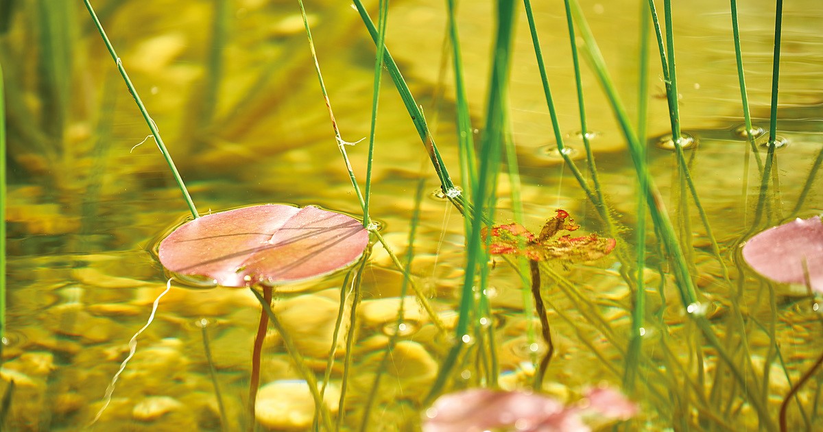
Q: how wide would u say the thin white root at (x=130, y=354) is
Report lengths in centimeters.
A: 0.3 centimetres
